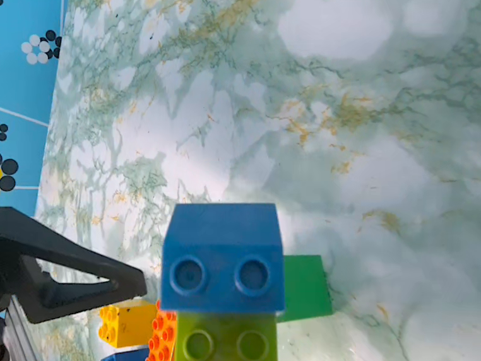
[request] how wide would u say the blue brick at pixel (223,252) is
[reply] 2.9 cm.
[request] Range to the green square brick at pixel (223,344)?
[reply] 10.3 cm.
